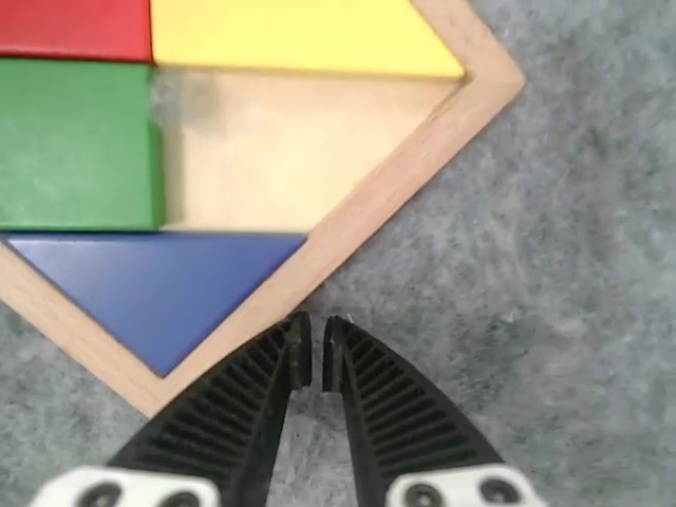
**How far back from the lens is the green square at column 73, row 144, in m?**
The camera is 0.104 meters from the green square at column 73, row 144.

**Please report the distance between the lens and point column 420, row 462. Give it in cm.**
Its depth is about 8.1 centimeters.

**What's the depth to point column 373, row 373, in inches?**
Roughly 4.1 inches.

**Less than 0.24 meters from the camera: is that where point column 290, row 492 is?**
Yes

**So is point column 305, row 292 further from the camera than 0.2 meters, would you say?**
No

